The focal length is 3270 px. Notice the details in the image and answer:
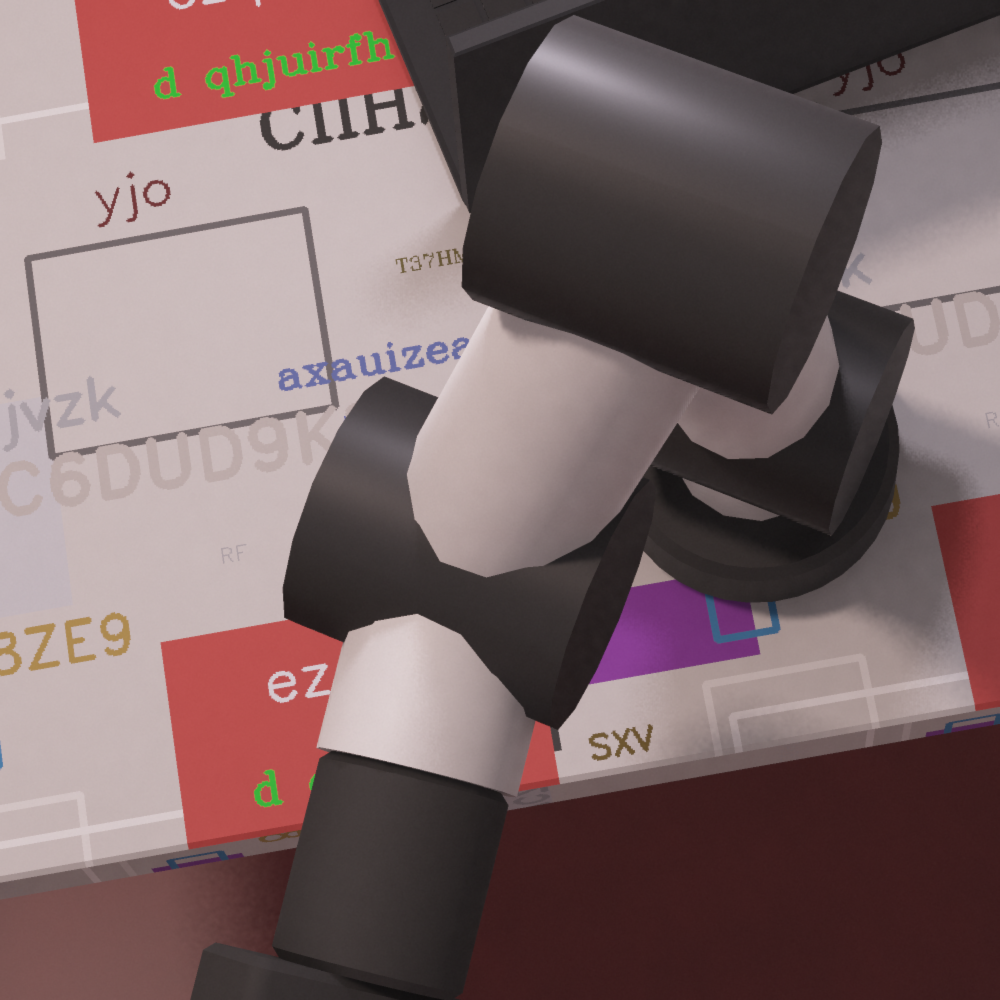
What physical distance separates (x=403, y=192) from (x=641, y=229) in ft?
1.545

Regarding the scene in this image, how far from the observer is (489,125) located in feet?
3.965

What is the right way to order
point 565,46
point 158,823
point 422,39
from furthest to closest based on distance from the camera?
1. point 422,39
2. point 158,823
3. point 565,46

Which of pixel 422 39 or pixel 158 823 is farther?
pixel 422 39

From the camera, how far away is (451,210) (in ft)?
4.311

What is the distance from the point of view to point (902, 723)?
123.4cm

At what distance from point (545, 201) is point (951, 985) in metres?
1.167

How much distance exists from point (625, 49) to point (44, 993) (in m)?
1.215

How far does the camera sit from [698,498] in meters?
1.229

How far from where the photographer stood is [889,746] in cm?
198.9

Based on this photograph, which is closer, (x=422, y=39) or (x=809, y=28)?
(x=809, y=28)

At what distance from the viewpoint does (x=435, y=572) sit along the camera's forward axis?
38.43 inches

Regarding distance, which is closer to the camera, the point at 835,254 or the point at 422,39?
the point at 835,254

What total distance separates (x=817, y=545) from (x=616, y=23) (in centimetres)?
21.1

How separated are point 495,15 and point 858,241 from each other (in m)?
0.174

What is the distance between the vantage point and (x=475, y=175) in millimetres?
1260

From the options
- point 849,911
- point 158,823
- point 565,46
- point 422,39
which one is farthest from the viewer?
point 849,911

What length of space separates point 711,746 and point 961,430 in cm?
15.9

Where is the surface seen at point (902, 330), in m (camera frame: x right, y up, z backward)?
(0.141, 0.059, -1.147)

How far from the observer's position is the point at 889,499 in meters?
1.236

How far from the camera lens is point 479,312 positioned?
129.9 centimetres

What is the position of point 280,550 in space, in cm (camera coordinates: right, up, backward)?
(-8.5, -2.0, -127.2)

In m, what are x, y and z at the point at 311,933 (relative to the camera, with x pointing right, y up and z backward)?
(-0.056, -0.129, -0.976)
